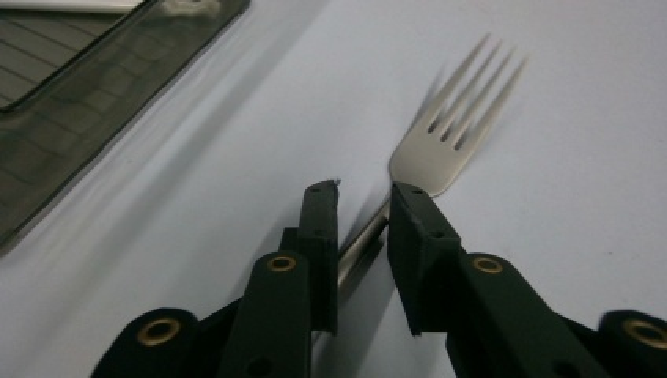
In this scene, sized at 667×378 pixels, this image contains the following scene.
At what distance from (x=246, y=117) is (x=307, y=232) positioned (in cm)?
7.6

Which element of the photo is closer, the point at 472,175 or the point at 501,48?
the point at 472,175

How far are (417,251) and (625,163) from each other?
0.114m

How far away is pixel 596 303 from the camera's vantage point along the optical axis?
0.108 metres

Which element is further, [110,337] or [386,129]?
[386,129]

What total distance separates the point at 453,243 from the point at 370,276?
4.2 centimetres

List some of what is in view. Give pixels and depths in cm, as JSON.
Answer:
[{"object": "fork", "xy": [449, 134], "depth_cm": 13.4}]

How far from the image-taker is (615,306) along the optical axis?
107 mm

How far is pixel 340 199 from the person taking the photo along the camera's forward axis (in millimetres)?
120

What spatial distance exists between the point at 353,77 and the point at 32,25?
143 mm

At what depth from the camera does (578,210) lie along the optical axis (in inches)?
4.79

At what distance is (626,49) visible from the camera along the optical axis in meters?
0.160

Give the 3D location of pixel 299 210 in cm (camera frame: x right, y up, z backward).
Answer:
(-1.2, -0.7, -11.7)

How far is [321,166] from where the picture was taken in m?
0.126

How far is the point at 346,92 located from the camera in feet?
0.466

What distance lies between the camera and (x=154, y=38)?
4.78 inches

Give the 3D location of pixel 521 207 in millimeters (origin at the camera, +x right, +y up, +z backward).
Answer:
(67, -6, -122)

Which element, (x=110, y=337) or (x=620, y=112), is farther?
(x=620, y=112)
